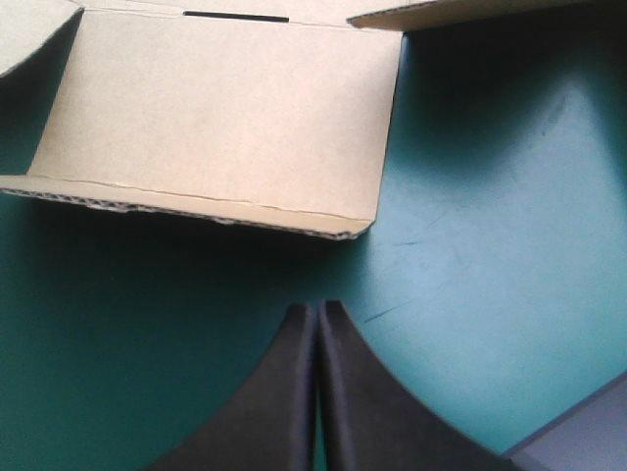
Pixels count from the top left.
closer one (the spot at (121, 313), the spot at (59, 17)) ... The spot at (121, 313)
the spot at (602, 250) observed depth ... 21 centimetres
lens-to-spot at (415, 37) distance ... 24 centimetres
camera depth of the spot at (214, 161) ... 23 centimetres
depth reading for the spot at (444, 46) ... 24 centimetres
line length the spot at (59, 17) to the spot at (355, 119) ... 17 centimetres
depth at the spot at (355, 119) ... 23 centimetres
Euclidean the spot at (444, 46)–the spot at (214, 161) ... 12 centimetres
